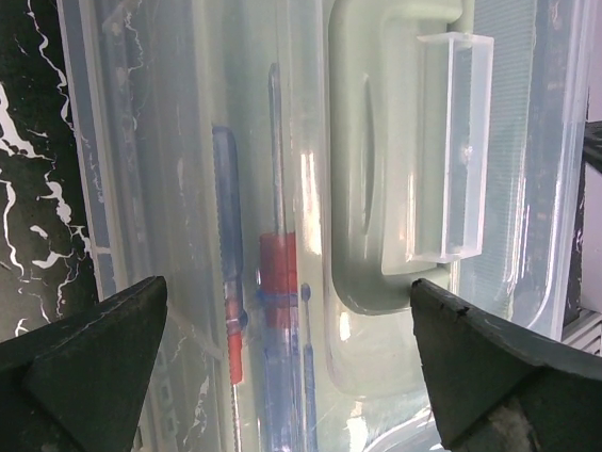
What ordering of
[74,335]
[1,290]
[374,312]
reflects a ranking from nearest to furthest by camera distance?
[74,335]
[374,312]
[1,290]

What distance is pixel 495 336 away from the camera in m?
0.091

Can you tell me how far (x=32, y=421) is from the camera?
71 mm

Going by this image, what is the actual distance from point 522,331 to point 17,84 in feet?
0.967

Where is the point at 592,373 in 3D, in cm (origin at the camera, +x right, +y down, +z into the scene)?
(4.7, 2.4, 6.6)

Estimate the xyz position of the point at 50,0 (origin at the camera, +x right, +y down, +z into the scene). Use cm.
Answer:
(-15.5, -13.9, 25.3)

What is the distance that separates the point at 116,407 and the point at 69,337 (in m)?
0.030

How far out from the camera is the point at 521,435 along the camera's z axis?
77 mm

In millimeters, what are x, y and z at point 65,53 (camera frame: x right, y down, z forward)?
(-149, -109, 258)

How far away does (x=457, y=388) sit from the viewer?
4.19 inches

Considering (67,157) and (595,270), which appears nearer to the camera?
(67,157)

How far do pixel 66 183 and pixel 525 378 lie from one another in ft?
0.931

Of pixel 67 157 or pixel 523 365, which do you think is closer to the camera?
pixel 523 365

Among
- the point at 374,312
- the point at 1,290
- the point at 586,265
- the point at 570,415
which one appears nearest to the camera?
the point at 570,415

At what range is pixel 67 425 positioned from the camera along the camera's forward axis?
0.082 metres

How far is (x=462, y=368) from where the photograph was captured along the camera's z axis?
103mm

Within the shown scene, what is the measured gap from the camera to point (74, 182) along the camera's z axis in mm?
274

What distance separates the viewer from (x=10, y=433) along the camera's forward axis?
0.065m

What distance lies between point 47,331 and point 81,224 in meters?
0.212

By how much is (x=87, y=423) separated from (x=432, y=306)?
96mm

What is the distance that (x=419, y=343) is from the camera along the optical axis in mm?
138

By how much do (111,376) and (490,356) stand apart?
9.0cm

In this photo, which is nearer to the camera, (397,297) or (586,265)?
(397,297)
